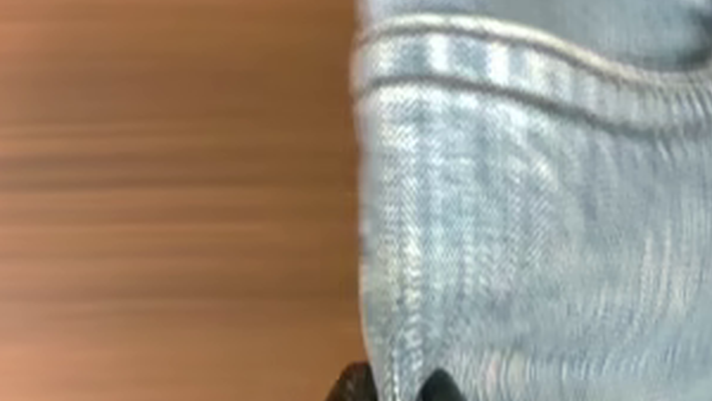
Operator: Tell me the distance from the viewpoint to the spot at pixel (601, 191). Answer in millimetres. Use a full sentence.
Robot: The spot at pixel (601, 191) lies at roughly 299 mm from the camera.
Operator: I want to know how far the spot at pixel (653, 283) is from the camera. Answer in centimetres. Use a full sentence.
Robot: Looking through the camera, the spot at pixel (653, 283) is about 29.1 cm away.
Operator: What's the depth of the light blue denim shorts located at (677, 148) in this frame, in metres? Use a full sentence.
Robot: The depth of the light blue denim shorts located at (677, 148) is 0.305 m.
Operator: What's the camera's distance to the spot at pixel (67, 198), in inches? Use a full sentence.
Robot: From the viewpoint of this photo, the spot at pixel (67, 198) is 11.1 in away.
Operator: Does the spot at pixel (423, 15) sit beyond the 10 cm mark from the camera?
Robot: yes
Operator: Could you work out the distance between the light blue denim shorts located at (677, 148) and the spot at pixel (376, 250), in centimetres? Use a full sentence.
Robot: The spot at pixel (376, 250) lies at a distance from the light blue denim shorts located at (677, 148) of about 13.1 cm.
